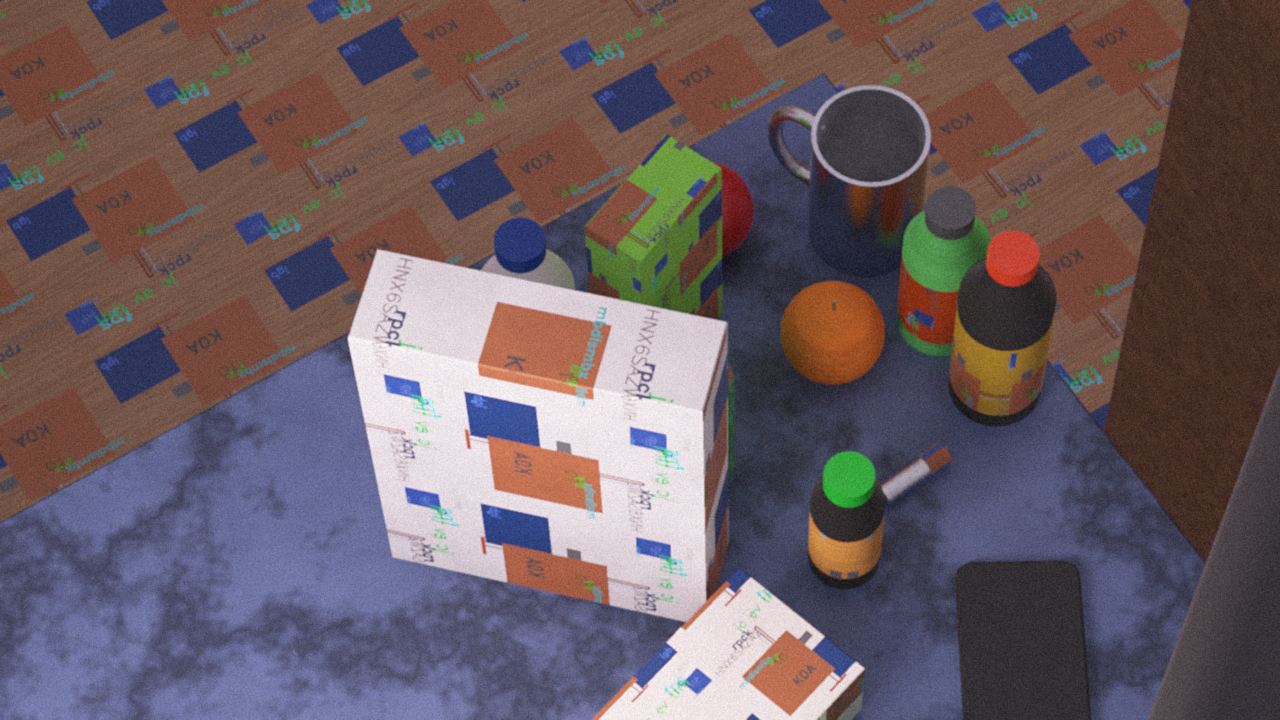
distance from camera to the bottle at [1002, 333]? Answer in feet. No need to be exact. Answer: approximately 7ft
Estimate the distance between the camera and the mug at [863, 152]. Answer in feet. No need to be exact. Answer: approximately 7ft
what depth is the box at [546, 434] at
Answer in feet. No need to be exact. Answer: approximately 6ft
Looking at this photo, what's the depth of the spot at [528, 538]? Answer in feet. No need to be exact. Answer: approximately 7ft
